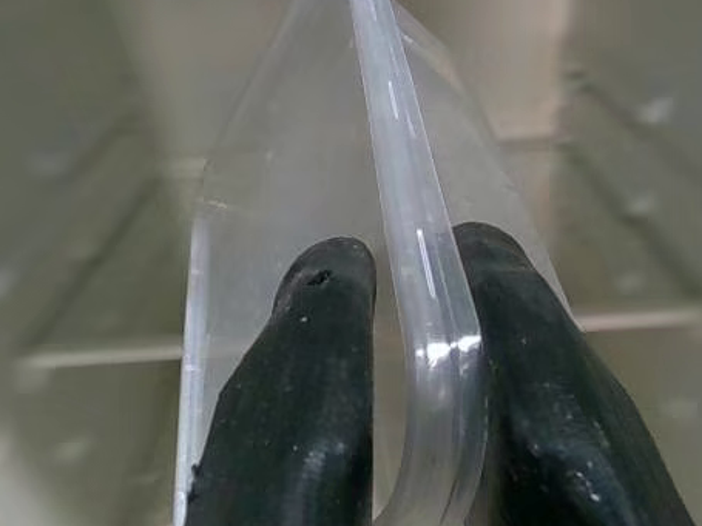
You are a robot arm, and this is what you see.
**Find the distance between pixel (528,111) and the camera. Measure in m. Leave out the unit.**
0.506

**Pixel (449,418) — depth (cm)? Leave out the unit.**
6.9

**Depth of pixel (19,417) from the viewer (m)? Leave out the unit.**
0.329

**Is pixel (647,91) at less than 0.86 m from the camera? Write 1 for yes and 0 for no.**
1

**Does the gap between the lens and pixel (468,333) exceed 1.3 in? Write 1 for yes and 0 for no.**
1

